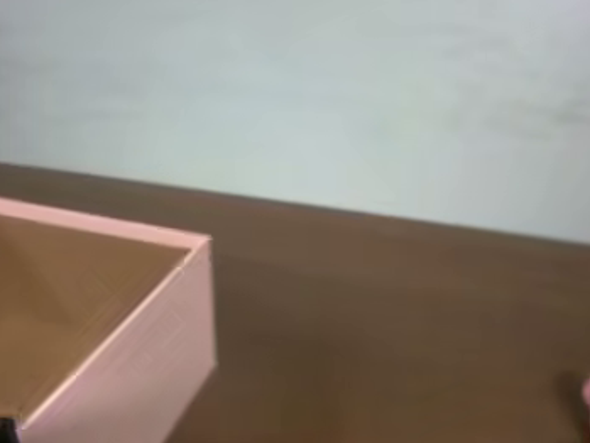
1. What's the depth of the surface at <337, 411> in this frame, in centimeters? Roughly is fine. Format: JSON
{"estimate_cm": 35}
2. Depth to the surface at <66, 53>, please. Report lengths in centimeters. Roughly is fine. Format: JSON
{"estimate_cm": 66}
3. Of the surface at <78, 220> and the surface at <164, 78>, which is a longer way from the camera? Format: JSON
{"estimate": "surface at <164, 78>"}
